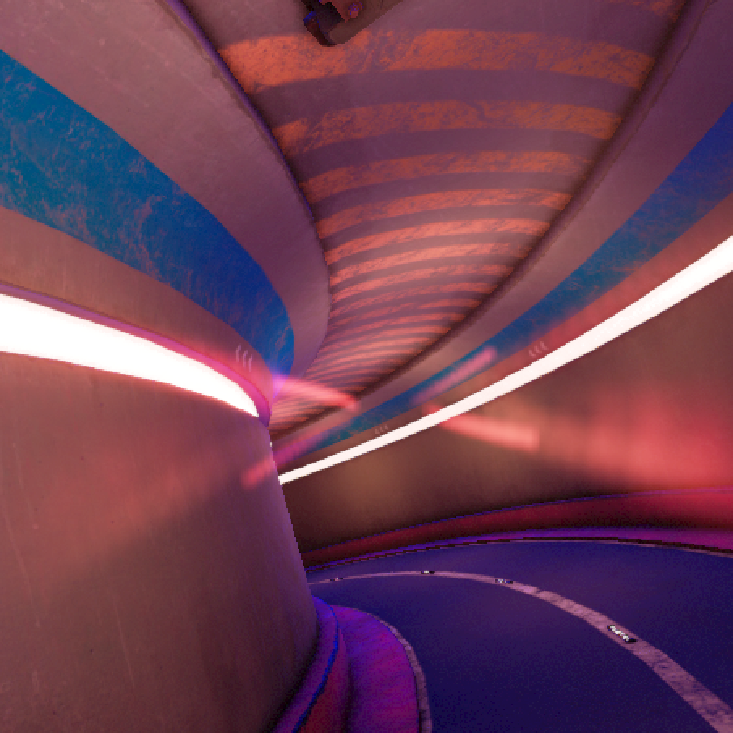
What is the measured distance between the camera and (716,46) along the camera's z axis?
395 inches

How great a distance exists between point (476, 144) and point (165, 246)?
803cm

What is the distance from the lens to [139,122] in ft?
24.7

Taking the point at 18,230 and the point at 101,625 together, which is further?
the point at 18,230

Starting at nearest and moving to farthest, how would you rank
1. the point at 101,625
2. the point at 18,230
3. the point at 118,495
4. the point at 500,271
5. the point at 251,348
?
the point at 101,625 → the point at 18,230 → the point at 118,495 → the point at 251,348 → the point at 500,271

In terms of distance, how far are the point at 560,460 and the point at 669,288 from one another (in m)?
10.9

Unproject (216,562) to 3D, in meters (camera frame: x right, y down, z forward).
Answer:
(-2.60, 3.43, 8.87)

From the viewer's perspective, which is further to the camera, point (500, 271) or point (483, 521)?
point (483, 521)

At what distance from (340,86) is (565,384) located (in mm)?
18655

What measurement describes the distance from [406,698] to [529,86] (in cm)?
1378

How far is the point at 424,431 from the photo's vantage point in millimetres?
35817

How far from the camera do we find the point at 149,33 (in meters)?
6.78

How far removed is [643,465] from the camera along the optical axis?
2070cm

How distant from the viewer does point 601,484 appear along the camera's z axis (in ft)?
76.7

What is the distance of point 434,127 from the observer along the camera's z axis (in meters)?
12.0

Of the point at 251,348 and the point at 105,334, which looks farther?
the point at 251,348

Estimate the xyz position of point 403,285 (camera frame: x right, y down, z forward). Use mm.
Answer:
(1516, -3107, 20707)

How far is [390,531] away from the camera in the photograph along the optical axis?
38.6 meters

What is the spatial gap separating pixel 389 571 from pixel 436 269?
1836 cm

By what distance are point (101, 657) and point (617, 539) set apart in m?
19.4

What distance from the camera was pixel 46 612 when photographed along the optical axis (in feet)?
18.5

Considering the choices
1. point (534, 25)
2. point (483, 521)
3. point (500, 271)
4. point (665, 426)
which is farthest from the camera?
point (483, 521)

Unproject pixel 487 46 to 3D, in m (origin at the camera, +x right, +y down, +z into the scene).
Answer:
(2.31, -5.98, 10.19)
